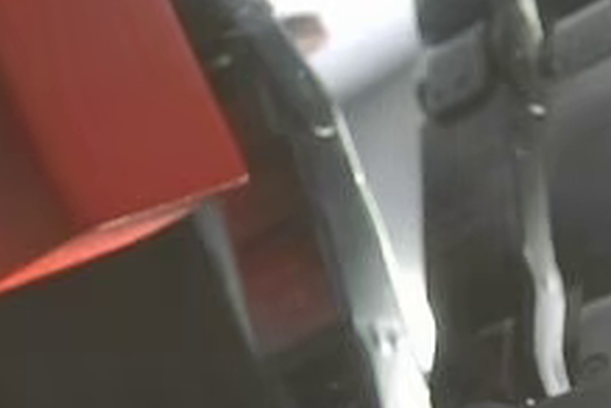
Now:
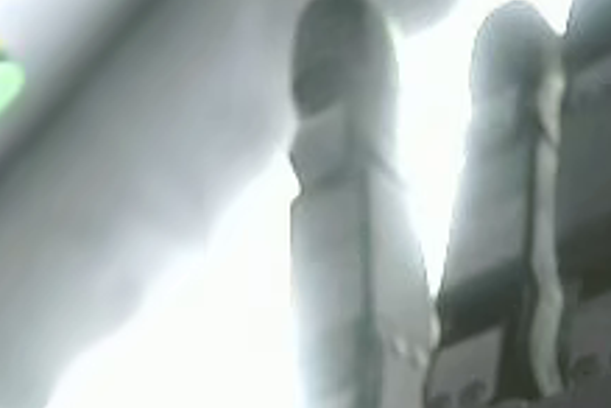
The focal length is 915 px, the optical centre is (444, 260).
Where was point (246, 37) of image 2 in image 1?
out of view
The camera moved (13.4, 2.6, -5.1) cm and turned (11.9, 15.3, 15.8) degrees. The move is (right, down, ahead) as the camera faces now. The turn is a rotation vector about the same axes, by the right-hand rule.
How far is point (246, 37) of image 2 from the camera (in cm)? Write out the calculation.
Same point in image 1: out of view, so can't triangulate
Depth ≈ 42.1 cm
